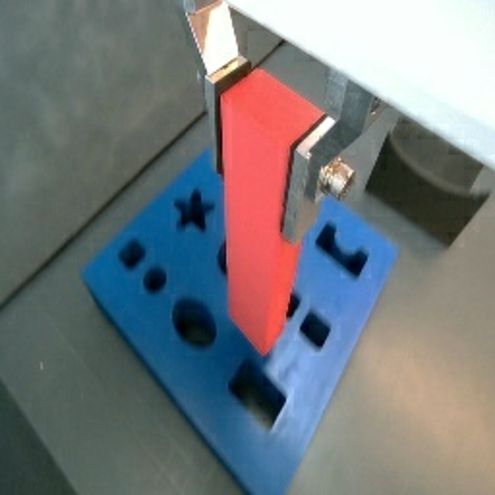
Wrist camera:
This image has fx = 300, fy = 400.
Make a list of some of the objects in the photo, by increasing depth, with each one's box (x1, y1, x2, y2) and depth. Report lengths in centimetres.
- blue shape sorting board: [83, 153, 396, 493]; 31.0 cm
- dark gray curved block: [365, 118, 489, 244]; 36.3 cm

